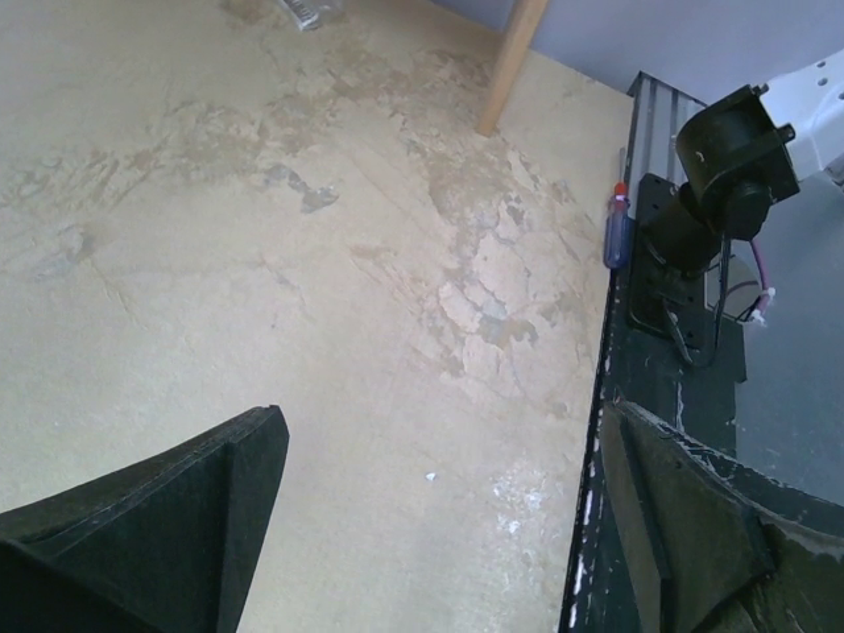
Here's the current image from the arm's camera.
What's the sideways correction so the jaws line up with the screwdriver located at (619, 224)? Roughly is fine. 14 cm right
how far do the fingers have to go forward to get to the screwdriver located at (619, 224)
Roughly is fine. 33 cm
